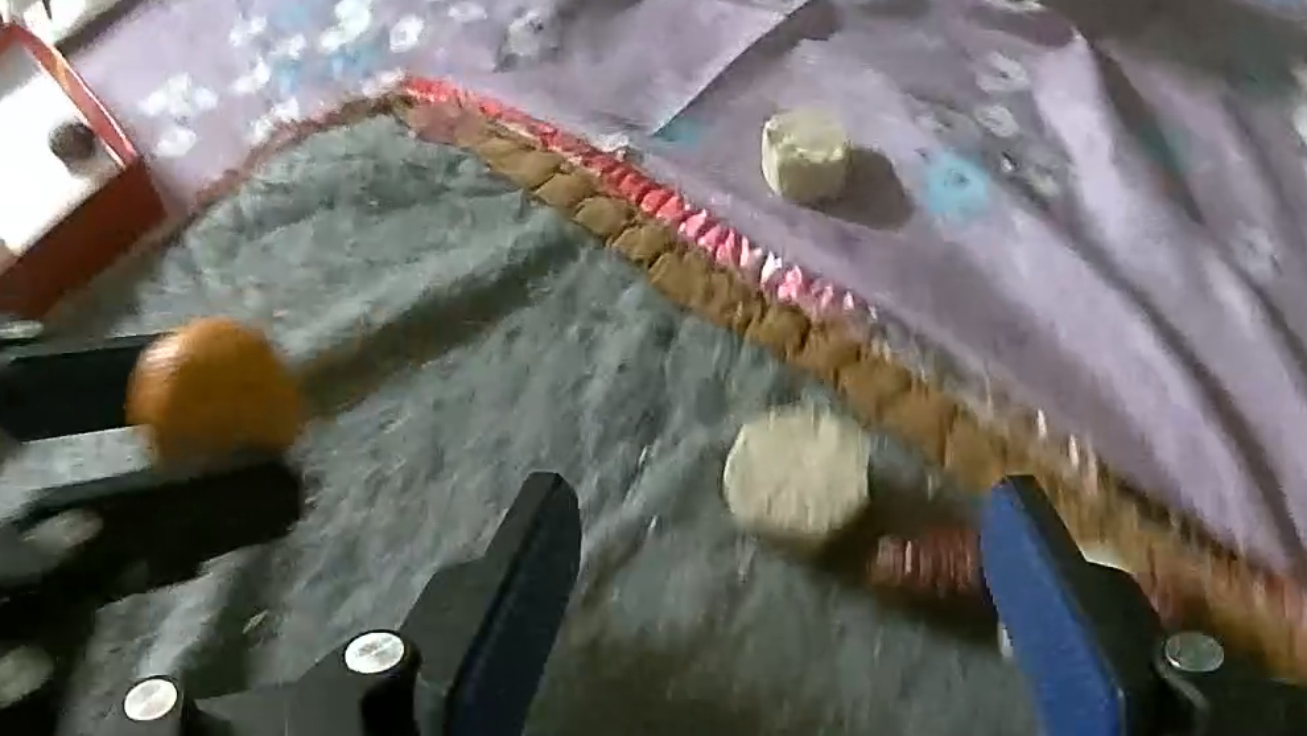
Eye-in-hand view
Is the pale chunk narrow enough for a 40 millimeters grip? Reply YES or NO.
YES
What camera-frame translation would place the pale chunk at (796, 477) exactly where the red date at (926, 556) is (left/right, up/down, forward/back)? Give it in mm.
Right: 24 millimeters, then down: 15 millimeters, then back: 4 millimeters
